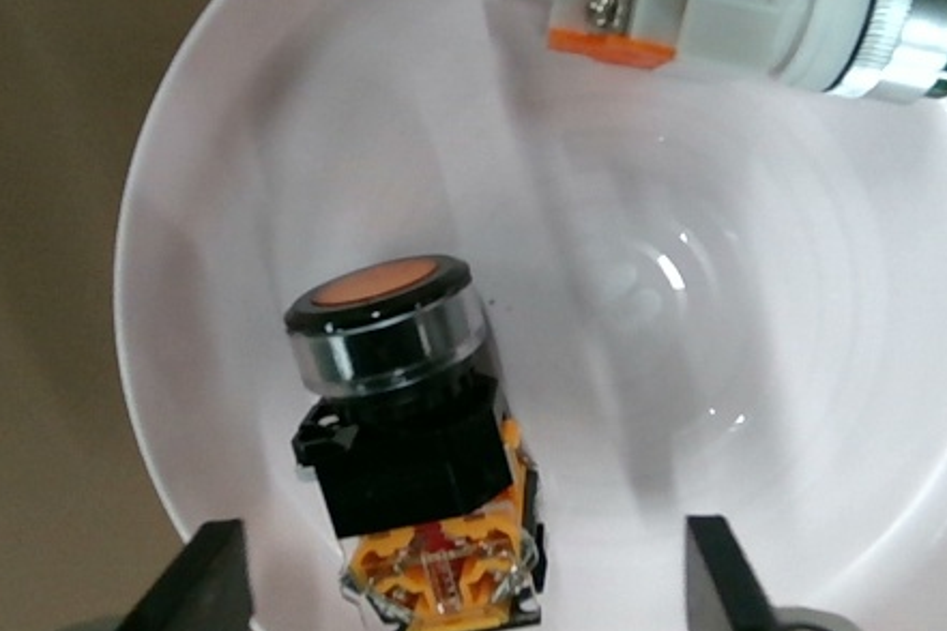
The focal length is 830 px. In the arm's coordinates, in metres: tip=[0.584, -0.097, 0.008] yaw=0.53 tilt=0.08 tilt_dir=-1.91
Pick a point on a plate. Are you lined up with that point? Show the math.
Plate: at (797, 361)
Going straight down, the gripper lands at: (465, 539)
Offset right in the picture ≈ 0.068 m
Offset up in the picture ≈ 0.032 m
Picture right, in the arm's axes = (cos(yaw), sin(yaw)) = (cos(0.53), sin(0.53)) = (0.863, 0.506)
Picture up, in the arm's axes = (-sin(yaw), cos(yaw)) = (-0.506, 0.863)
Move = offset right × picture right + offset up × picture up = 0.068 × (0.863, 0.506) + 0.032 × (-0.506, 0.863) = (0.042, 0.062) m
New position = tip + move = (0.584, -0.097) + (0.042, 0.062) = (0.626, -0.035) m
Length of the move = √(0.042² + 0.062²) = 0.075 m
Lined up (within 0.02 m)? 0.075 ≥ 0.02, so no
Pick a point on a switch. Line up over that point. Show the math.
Switch: at (402, 436)
Going straight down, the gripper lands at: (465, 539)
Offset right in the picture ≈ -0.009 m
Offset up in the picture ≈ 0.027 m
Picture right, in the arm's axes = (cos(yaw), sin(yaw)) = (cos(0.53), sin(0.53)) = (0.863, 0.506)
Picture up, in the arm's axes = (-sin(yaw), cos(yaw)) = (-0.506, 0.863)
Move = offset right × picture right + offset up × picture up = -0.009 × (0.863, 0.506) + 0.027 × (-0.506, 0.863) = (-0.021, 0.019) m
New position = tip + move = (0.584, -0.097) + (-0.021, 0.019) = (0.563, -0.078) m
Length of the move = √((-0.021)² + 0.019²) = 0.028 m
Lined up before moving (within 0.02 m)? 0.028 ≥ 0.02, so no
